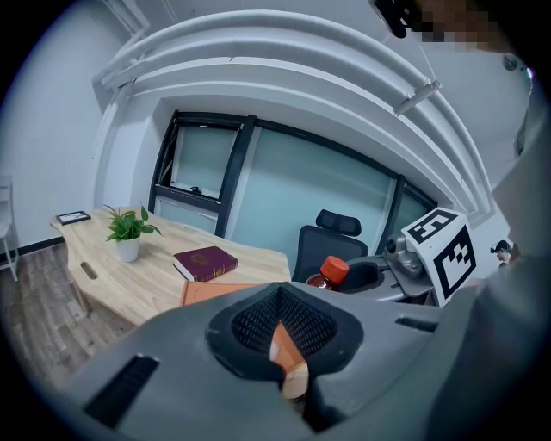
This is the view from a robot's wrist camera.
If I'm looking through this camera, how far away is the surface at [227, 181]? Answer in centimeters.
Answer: 107.6
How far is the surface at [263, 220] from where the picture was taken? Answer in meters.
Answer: 1.223
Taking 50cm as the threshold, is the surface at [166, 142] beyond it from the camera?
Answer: yes
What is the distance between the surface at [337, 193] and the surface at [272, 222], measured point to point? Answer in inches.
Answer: 27.1
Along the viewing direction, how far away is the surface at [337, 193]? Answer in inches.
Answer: 46.6
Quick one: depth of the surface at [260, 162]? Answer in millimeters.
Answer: 1155
